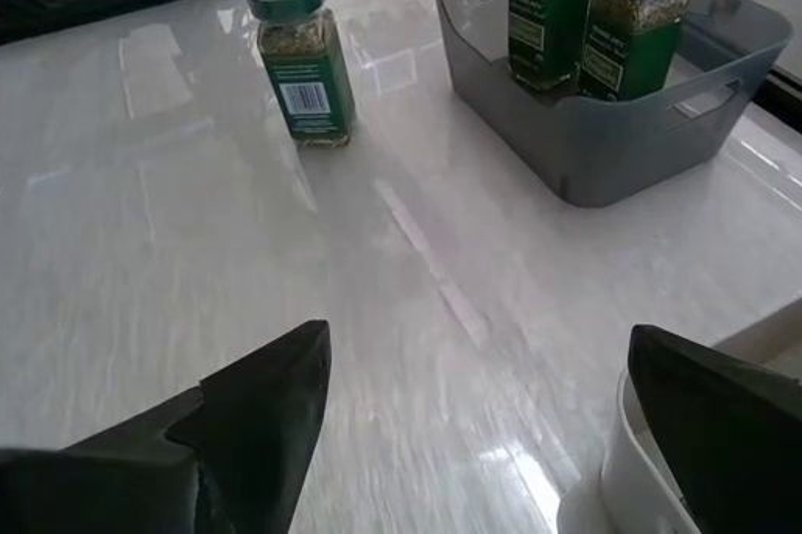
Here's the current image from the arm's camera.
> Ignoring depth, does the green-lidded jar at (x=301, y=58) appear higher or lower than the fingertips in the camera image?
higher
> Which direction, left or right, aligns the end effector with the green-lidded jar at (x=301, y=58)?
left
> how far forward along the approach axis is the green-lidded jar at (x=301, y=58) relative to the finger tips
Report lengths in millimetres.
233
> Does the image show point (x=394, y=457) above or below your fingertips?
below
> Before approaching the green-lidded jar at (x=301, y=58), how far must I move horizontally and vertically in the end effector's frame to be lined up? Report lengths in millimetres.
left 91, up 61
